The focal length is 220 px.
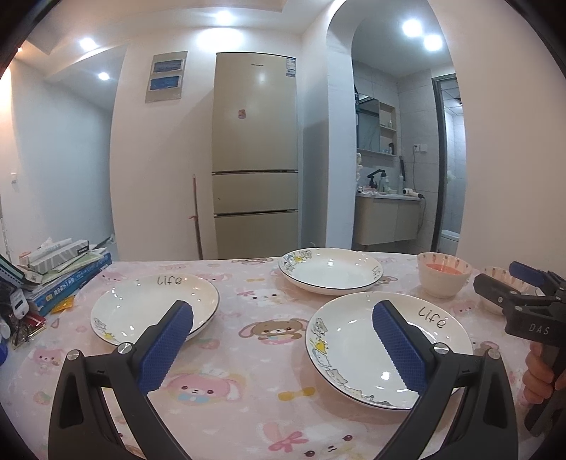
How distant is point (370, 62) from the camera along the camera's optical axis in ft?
5.421

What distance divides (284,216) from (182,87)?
4.535 ft

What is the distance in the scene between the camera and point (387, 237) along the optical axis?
5.821 ft

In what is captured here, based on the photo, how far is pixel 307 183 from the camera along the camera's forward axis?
1793 millimetres

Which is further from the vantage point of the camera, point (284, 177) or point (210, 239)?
point (210, 239)

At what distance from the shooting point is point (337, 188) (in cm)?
149.5

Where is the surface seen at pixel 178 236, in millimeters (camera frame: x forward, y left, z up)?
(1638, 850, 17)

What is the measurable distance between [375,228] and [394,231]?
0.266 metres

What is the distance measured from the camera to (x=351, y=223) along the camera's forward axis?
1.605 metres

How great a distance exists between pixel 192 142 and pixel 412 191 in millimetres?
2063

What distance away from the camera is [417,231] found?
6.592ft

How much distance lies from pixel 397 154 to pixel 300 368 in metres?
2.498

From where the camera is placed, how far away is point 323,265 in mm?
490

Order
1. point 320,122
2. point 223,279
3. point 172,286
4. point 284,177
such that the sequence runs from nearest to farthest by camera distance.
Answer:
point 172,286 → point 223,279 → point 284,177 → point 320,122

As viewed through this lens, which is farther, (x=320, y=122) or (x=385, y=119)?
(x=385, y=119)

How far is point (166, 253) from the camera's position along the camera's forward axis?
163.9 cm

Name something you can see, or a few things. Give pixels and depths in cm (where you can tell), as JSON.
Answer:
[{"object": "strawberry bowl", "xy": [444, 274], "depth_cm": 28.4}, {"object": "tissue box", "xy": [61, 257]}, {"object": "fridge", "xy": [255, 156], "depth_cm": 120.5}]

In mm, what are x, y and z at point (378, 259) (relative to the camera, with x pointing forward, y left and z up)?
(525, -248, -54)
